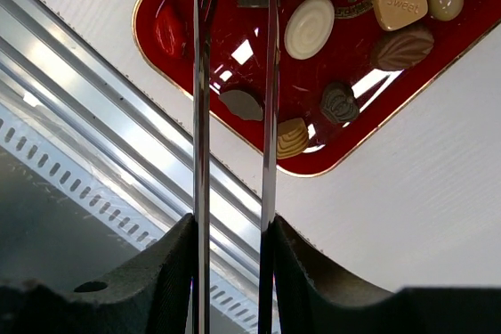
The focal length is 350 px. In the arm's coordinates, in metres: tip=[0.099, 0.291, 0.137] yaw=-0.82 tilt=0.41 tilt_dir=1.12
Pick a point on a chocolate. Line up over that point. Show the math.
Chocolate: pixel (403, 48)
Going straight down, the gripper lands at: (260, 130)
Gap right in the image ≈ 0.083 m
Gap up in the image ≈ 0.058 m
Image right, in the arm's axes = (cos(yaw), sin(yaw)) = (cos(-0.82), sin(-0.82)) = (0.682, -0.731)
Image up, in the arm's axes = (-sin(yaw), cos(yaw)) = (0.731, 0.682)
Move = gap right × image right + gap up × image up = 0.083 × (0.682, -0.731) + 0.058 × (0.731, 0.682) = (0.099, -0.021) m
Target = tip + move = (0.099, 0.291) + (0.099, -0.021) = (0.198, 0.270) m
Distance to move = √(0.099² + (-0.021)²) = 0.101 m
Lined up already (within 0.02 m)? 0.101 ≥ 0.02, so no
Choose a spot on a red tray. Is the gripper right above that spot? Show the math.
Red tray: pixel (342, 61)
Going straight down, the gripper lands at: (260, 130)
Gap right in the image ≈ 0.050 m
Gap up in the image ≈ 0.046 m
Image right, in the arm's axes = (cos(yaw), sin(yaw)) = (cos(-0.82), sin(-0.82)) = (0.682, -0.731)
Image up, in the arm's axes = (-sin(yaw), cos(yaw)) = (0.731, 0.682)
Move = gap right × image right + gap up × image up = 0.050 × (0.682, -0.731) + 0.046 × (0.731, 0.682) = (0.068, -0.005) m
Target = tip + move = (0.099, 0.291) + (0.068, -0.005) = (0.167, 0.286) m
Distance to move = √(0.068² + (-0.005)²) = 0.068 m
Lined up (within 0.02 m)? 0.068 ≥ 0.02, so no
